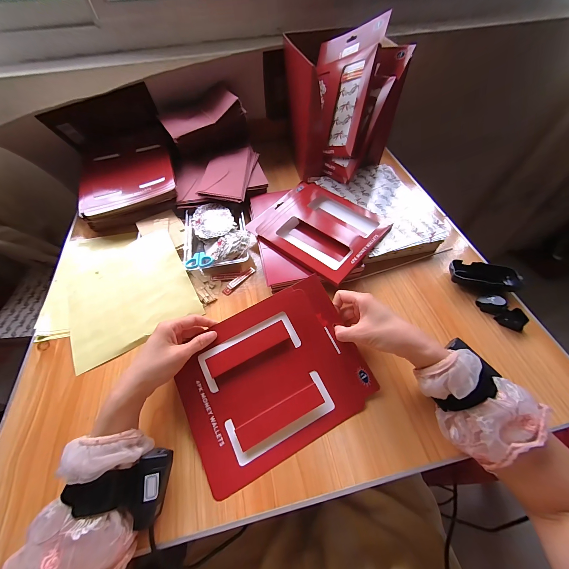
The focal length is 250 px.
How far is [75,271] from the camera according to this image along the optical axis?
0.505 m

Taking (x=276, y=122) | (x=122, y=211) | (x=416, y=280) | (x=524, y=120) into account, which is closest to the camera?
(x=416, y=280)

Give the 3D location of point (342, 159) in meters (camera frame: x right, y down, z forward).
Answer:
(0.128, -0.277, 0.556)

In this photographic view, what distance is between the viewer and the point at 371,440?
0.336 meters

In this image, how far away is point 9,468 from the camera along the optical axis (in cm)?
33.1

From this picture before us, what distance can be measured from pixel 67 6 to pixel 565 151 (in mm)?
1570

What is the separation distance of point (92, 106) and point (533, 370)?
40.41 inches

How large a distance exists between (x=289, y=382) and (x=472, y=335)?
311mm

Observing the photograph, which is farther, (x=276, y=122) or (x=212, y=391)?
(x=276, y=122)

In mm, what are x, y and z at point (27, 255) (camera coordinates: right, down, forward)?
(-773, -86, 756)

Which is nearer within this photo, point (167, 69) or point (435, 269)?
point (435, 269)

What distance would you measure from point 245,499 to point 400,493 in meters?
0.320

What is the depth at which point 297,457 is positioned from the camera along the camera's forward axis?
32.8 cm

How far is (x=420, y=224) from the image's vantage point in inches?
20.28

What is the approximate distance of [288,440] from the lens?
339mm

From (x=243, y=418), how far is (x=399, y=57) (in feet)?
2.208

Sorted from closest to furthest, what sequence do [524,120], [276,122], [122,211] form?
[122,211]
[276,122]
[524,120]

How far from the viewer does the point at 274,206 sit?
56.0cm

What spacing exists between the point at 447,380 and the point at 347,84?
564 mm

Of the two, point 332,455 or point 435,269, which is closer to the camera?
point 332,455

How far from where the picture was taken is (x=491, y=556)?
72.2 centimetres

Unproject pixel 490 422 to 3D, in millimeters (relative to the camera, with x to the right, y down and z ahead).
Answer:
(227, 152, 278)

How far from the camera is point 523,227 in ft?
4.268
